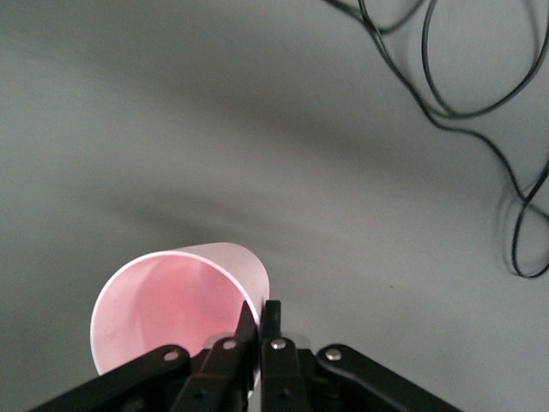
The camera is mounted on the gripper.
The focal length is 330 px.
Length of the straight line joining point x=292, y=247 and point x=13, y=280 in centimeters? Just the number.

26.7

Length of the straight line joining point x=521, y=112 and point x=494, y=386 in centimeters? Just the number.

27.4

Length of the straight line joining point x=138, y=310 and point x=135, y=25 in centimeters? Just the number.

24.2

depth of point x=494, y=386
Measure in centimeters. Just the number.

33.8

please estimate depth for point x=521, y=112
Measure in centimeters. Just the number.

30.4

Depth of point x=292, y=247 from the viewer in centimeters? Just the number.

31.4

